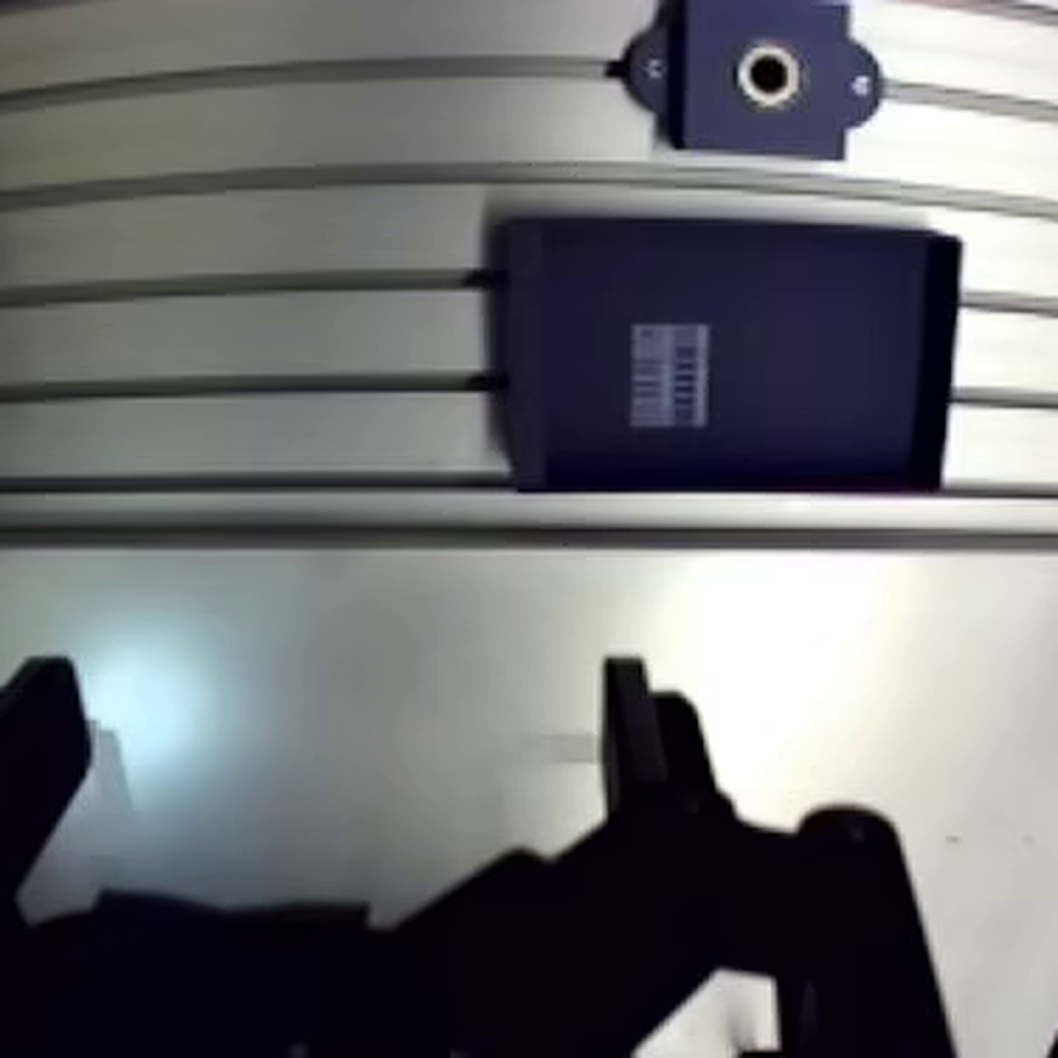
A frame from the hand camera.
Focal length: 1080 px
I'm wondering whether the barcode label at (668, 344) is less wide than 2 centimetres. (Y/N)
N

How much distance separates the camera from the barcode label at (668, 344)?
Measured from the camera, the barcode label at (668, 344) is 49.7 centimetres away.

